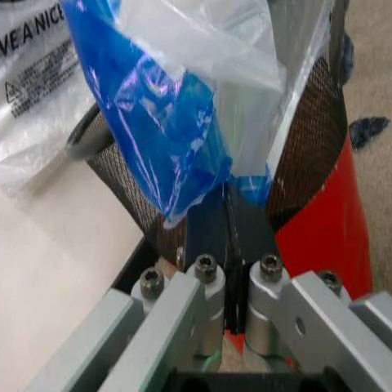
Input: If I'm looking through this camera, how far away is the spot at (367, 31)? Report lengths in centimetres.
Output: The picture puts the spot at (367, 31) at a depth of 60.4 centimetres.
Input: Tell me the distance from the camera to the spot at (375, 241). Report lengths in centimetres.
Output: The spot at (375, 241) lies at roughly 31.6 centimetres from the camera.
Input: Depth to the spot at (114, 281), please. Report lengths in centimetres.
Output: Seen from the camera, the spot at (114, 281) lies at a depth of 47.1 centimetres.
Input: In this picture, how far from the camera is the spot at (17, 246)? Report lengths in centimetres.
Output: In camera coordinates, the spot at (17, 246) has a depth of 37.7 centimetres.
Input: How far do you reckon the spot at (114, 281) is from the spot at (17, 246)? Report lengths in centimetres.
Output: The distance separating the spot at (114, 281) and the spot at (17, 246) is roughly 15.6 centimetres.
